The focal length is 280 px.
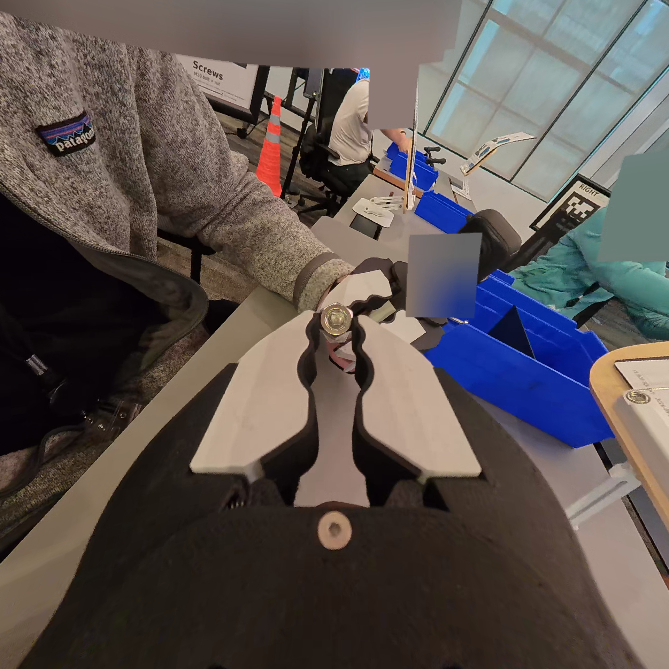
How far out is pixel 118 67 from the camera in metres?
0.21

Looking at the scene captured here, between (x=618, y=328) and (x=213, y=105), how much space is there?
4.94 m

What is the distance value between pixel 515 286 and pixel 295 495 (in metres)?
1.42

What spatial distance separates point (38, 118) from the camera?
17.9 cm

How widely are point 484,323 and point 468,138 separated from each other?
15.904 ft

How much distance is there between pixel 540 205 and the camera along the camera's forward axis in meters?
4.34

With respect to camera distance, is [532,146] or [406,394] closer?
[406,394]

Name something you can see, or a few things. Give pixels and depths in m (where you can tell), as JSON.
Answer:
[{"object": "grey fleece", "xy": [145, 163]}, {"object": "round silver nut", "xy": [336, 318], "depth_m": 0.140}, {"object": "wooden board", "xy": [615, 405], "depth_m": 0.210}]

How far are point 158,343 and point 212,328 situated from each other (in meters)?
0.12

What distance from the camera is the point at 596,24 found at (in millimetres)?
3240

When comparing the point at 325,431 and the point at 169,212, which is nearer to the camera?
the point at 325,431

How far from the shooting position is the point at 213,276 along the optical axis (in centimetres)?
154.7

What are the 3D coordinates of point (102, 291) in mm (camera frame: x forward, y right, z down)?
(245, -203, -38)

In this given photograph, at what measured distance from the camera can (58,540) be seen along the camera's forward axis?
0.562 ft

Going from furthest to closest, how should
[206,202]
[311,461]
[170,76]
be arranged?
[206,202] > [170,76] > [311,461]

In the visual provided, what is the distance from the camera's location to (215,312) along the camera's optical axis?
0.45 m

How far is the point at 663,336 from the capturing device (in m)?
1.06

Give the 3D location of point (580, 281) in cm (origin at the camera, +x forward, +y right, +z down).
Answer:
(118.0, 103.4, -22.5)
